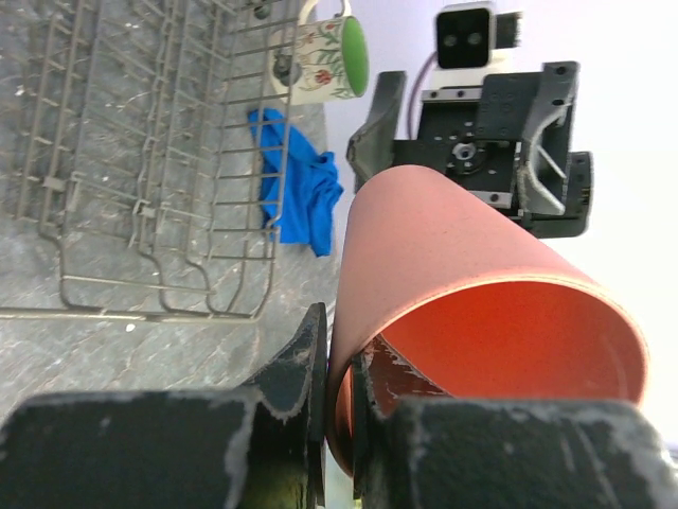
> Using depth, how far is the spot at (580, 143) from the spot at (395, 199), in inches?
The distance separating the spot at (580, 143) and the spot at (395, 199) is roughly 24.1 in.
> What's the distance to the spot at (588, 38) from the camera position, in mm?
Relative to the camera, the spot at (588, 38) sits at a depth of 596 mm.
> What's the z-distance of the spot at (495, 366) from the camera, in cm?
From the viewpoint of this photo, the spot at (495, 366) is 15.6 cm away.
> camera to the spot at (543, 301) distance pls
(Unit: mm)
The camera sees the spot at (543, 301) at a depth of 144 mm.
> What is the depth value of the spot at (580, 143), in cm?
Seen from the camera, the spot at (580, 143) lies at a depth of 63.7 cm.
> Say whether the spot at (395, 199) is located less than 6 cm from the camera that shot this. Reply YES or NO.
NO
